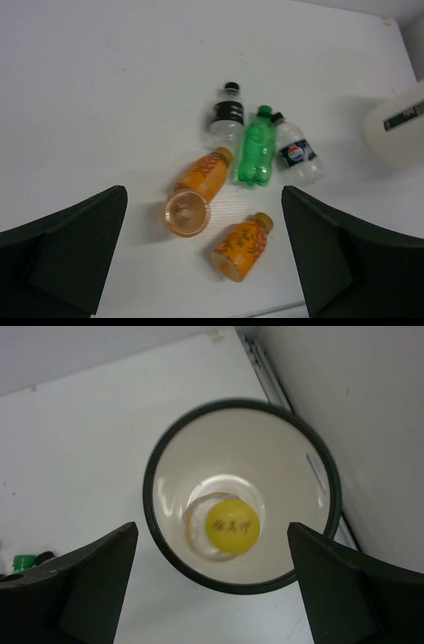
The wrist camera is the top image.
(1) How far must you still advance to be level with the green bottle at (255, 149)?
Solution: About 23 cm.
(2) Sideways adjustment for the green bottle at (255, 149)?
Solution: Right 8 cm.
